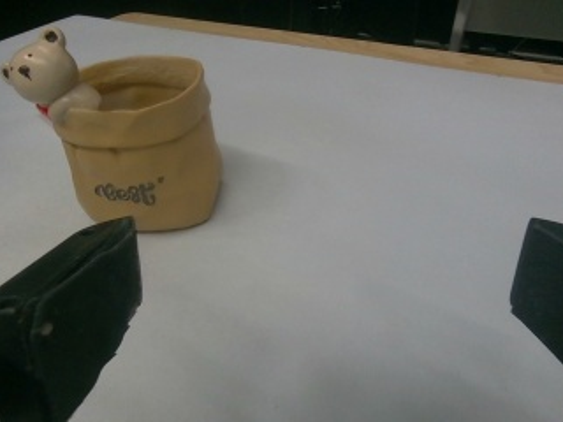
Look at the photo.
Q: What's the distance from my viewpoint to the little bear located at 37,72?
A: about 16.0 cm
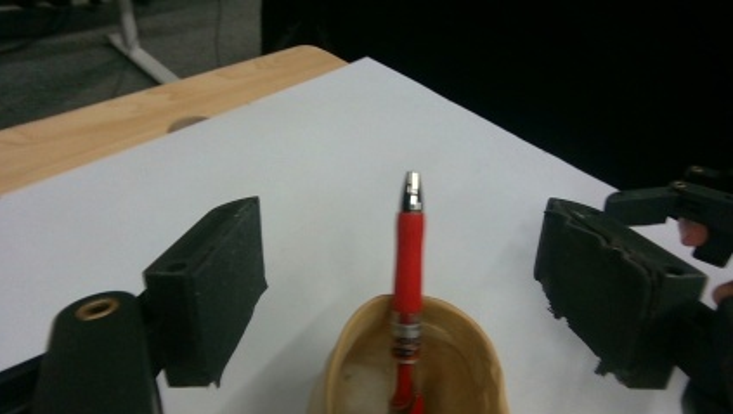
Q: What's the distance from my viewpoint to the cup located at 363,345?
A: about 15.7 cm
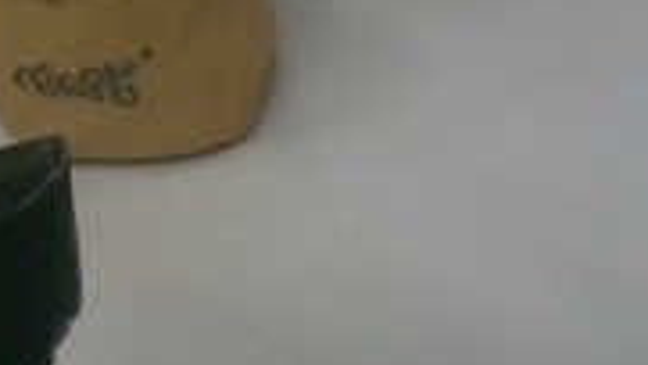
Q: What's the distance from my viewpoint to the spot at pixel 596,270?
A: about 17.4 cm
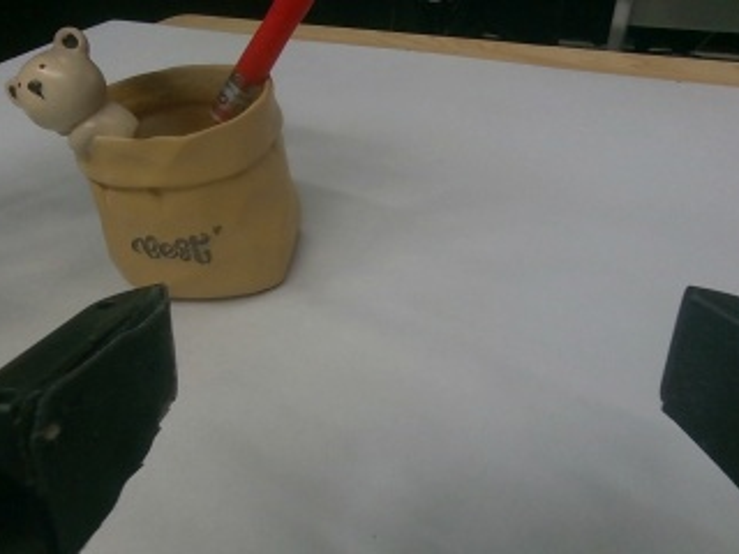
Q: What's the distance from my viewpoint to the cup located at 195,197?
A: about 17.7 cm
